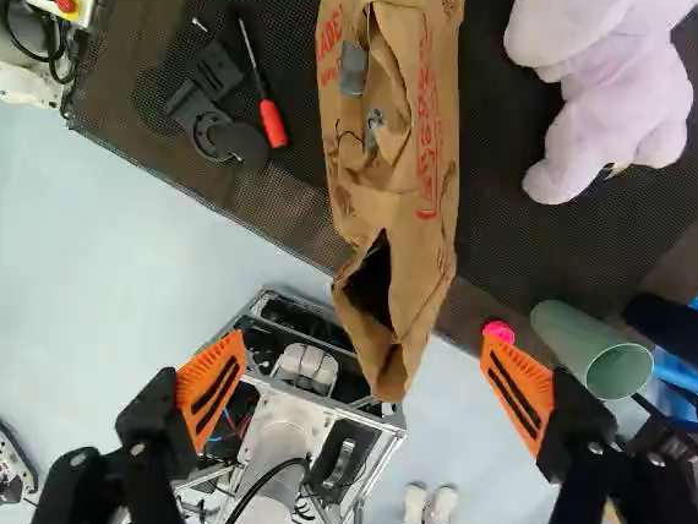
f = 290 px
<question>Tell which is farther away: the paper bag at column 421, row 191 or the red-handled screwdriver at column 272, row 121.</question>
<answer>the red-handled screwdriver</answer>
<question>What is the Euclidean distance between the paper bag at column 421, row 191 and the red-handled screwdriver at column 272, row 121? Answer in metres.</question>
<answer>0.278 m</answer>
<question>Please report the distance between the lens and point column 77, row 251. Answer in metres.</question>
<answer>1.263 m</answer>
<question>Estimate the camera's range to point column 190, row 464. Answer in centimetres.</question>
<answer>12.0 cm</answer>
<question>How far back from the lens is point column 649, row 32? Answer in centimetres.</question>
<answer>27.7 cm</answer>
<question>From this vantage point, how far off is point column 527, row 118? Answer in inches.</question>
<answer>17.3 in</answer>
